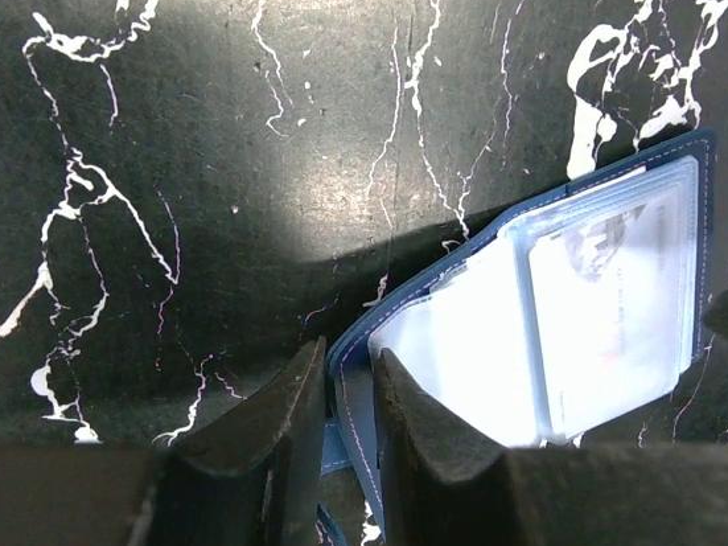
the surface at (545,357) depth from viewpoint = 7.4 inches
farthest of the surface at (692,439) and the surface at (570,417) = The surface at (692,439)
Distance (the surface at (692,439), the surface at (254,313)) = 9.4 inches
measured distance the surface at (0,351) to the surface at (338,90) = 4.5 inches
the surface at (0,351) distance to camera = 5.3 inches
depth at the surface at (254,313) = 6.1 inches
the surface at (338,90) compared to the surface at (279,432), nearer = The surface at (279,432)
3D dist the surface at (545,357) to the surface at (570,417) = 1.4 inches
